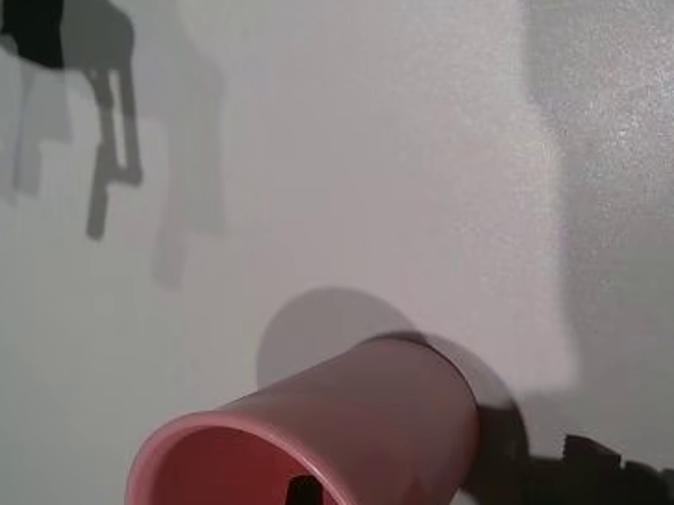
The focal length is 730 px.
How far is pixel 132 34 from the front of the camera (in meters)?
0.248

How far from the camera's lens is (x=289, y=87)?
0.726 ft

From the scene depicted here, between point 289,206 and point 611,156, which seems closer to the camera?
point 611,156

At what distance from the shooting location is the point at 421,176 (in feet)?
0.672

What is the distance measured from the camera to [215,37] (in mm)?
232

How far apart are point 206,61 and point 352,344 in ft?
0.328

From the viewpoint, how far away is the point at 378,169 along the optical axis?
211 mm

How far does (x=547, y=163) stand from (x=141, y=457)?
12.2 cm

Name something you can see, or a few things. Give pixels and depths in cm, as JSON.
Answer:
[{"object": "cup", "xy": [352, 420], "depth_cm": 15.5}]

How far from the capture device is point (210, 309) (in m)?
0.254

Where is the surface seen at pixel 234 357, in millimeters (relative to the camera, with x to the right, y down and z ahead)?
(-35, 37, 252)

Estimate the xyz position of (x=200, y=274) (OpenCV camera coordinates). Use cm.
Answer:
(-4.6, 0.8, 25.3)

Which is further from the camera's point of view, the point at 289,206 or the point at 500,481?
the point at 289,206

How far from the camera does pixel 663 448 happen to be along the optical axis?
182mm

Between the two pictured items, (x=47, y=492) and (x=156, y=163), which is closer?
(x=156, y=163)

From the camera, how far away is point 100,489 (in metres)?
0.303

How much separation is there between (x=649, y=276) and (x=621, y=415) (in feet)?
0.127

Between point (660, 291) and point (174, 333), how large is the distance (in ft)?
0.544
